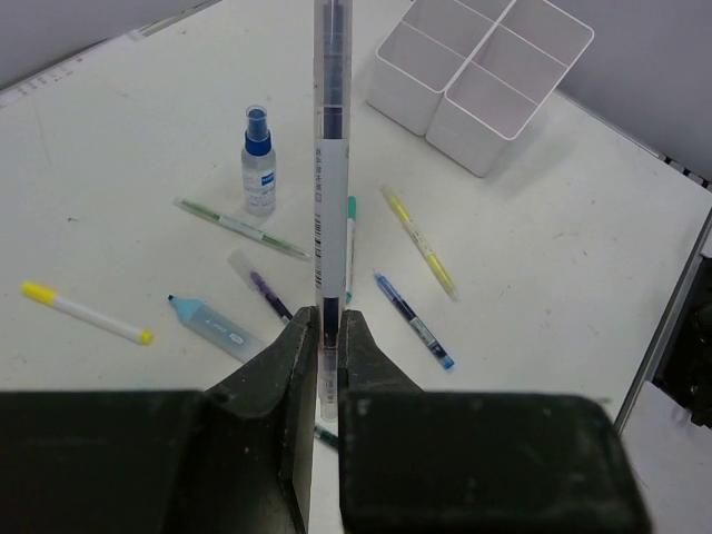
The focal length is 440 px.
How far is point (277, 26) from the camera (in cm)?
60.5
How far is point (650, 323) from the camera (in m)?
0.480
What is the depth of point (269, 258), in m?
0.442
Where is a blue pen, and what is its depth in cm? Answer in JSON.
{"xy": [382, 280], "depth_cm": 44.4}
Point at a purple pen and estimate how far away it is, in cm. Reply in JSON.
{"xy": [238, 260], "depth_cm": 43.3}
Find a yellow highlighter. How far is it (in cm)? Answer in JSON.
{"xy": [392, 199], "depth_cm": 49.5}
